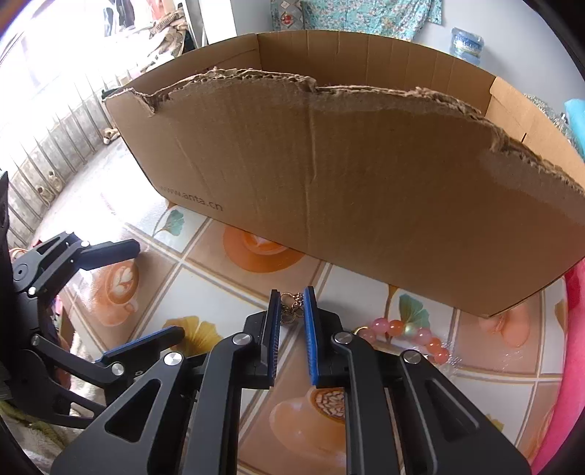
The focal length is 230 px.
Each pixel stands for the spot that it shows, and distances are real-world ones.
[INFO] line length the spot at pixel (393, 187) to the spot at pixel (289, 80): 5 cm
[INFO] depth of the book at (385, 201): not in frame
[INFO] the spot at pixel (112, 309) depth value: 13 cm
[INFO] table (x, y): (227, 288)
